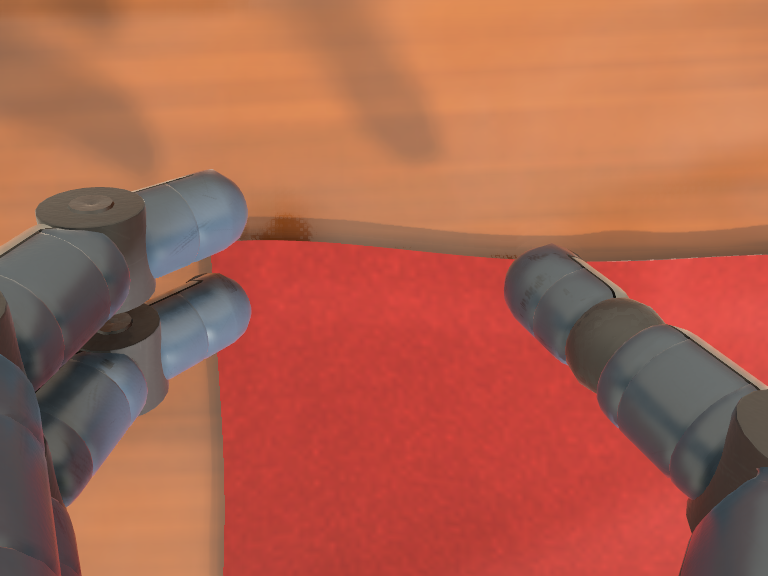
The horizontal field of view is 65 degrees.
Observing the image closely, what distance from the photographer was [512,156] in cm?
15.9

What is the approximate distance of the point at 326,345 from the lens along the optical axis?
158 millimetres

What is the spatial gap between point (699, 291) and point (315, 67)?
0.114m

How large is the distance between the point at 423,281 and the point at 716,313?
7.5cm

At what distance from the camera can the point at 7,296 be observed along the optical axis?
0.075 meters

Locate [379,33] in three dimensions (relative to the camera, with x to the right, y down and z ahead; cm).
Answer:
(-0.1, -6.6, 15.8)

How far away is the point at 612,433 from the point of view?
157 mm

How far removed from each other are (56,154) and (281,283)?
7.0 cm

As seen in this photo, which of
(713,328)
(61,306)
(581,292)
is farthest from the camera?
(713,328)

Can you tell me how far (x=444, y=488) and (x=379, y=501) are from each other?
1.7 centimetres

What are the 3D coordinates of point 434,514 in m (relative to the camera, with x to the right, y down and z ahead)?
(0.013, 0.059, 0.159)

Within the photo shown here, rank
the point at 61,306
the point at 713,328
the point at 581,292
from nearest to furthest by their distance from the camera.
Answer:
the point at 61,306
the point at 581,292
the point at 713,328

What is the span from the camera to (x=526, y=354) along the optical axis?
157mm

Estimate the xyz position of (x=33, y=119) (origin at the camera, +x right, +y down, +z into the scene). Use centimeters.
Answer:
(-9.3, -4.5, 16.2)

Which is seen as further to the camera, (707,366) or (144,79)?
(144,79)

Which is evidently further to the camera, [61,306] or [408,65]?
[408,65]

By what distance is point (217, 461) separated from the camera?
0.538 ft

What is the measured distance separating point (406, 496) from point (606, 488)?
52 millimetres

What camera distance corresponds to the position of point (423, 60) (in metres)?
0.158

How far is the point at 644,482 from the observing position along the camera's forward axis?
0.514 ft

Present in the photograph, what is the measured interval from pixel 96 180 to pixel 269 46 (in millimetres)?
58

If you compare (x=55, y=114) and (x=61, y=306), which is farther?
(x=55, y=114)

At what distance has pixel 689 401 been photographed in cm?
8.8
